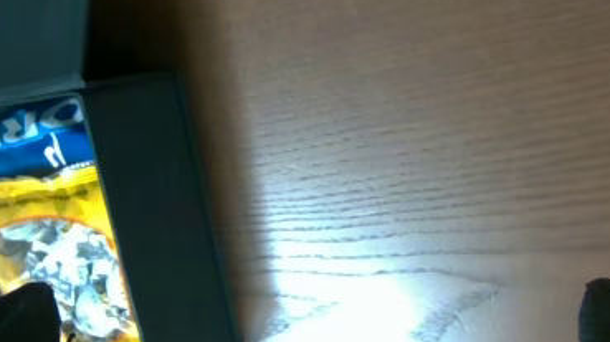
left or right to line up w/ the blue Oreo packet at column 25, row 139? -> left
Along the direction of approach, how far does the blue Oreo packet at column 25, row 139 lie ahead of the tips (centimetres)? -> 17.2 centimetres
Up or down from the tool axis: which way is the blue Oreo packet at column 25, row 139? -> down
